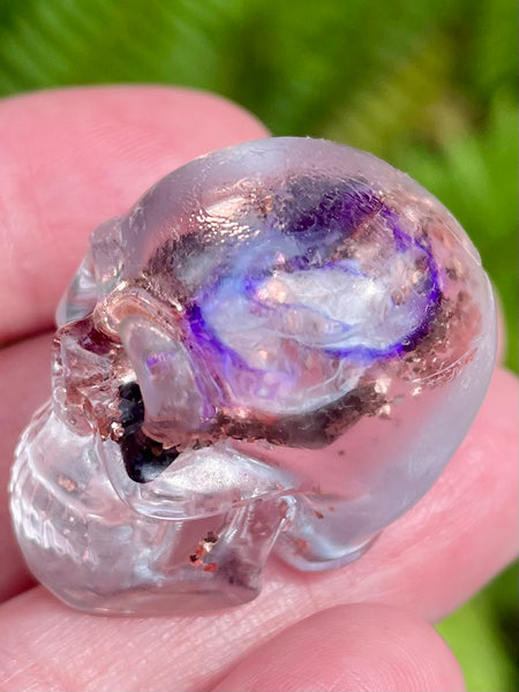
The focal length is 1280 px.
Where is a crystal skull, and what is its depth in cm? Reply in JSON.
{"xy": [249, 380], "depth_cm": 8.1}
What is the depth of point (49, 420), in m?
0.10
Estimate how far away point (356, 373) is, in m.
0.08
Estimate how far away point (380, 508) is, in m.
0.09
